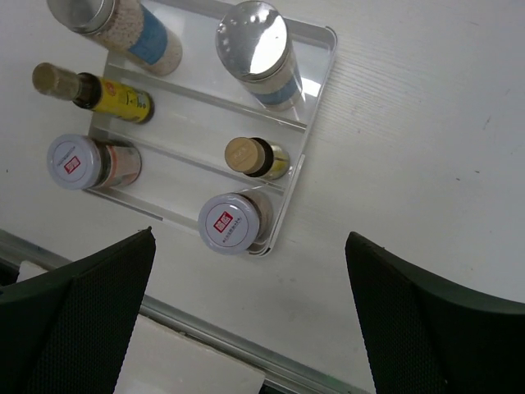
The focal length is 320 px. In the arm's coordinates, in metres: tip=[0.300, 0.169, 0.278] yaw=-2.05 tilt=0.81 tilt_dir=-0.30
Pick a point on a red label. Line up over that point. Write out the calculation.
Red label: at (221, 223)
Spot straight below the gripper: (296, 196)
Gap right in the image ≈ -0.065 m
Gap up in the image ≈ -0.021 m
Image right, in the arm's axes = (cos(yaw), sin(yaw)) = (cos(-2.05), sin(-2.05)) = (-0.461, -0.887)
Image up, in the arm's axes = (-sin(yaw), cos(yaw)) = (0.887, -0.461)
Move = gap right × image right + gap up × image up = -0.065 × (-0.461, -0.887) + (-0.021) × (0.887, -0.461) = (0.011, 0.067) m
New position = tip + move = (0.300, 0.169) + (0.011, 0.067) = (0.311, 0.236) m
Length of the move = √(0.011² + 0.067²) = 0.068 m
Lined up before moving (within 0.02 m)? 0.068 ≥ 0.02, so no
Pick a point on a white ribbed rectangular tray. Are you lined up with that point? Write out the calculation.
White ribbed rectangular tray: at (205, 110)
Spot straight below the gripper: (296, 196)
Gap right in the image ≈ -0.118 m
Gap up in the image ≈ 0.108 m
Image right, in the arm's axes = (cos(yaw), sin(yaw)) = (cos(-2.05), sin(-2.05)) = (-0.461, -0.887)
Image up, in the arm's axes = (-sin(yaw), cos(yaw)) = (0.887, -0.461)
Move = gap right × image right + gap up × image up = -0.118 × (-0.461, -0.887) + 0.108 × (0.887, -0.461) = (0.150, 0.055) m
New position = tip + move = (0.300, 0.169) + (0.150, 0.055) = (0.450, 0.224) m
Length of the move = √(0.150² + 0.055²) = 0.160 m
Lined up (within 0.02 m)? 0.160 ≥ 0.02, so no
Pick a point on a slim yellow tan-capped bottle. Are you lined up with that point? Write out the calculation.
Slim yellow tan-capped bottle: at (93, 93)
Spot straight below the gripper: (296, 196)
Gap right in the image ≈ -0.195 m
Gap up in the image ≈ 0.106 m
Image right, in the arm's axes = (cos(yaw), sin(yaw)) = (cos(-2.05), sin(-2.05)) = (-0.461, -0.887)
Image up, in the arm's axes = (-sin(yaw), cos(yaw)) = (0.887, -0.461)
Move = gap right × image right + gap up × image up = -0.195 × (-0.461, -0.887) + 0.106 × (0.887, -0.461) = (0.184, 0.124) m
New position = tip + move = (0.300, 0.169) + (0.184, 0.124) = (0.484, 0.293) m
Length of the move = √(0.184² + 0.124²) = 0.222 m
Lined up (within 0.02 m)? 0.222 ≥ 0.02, so no
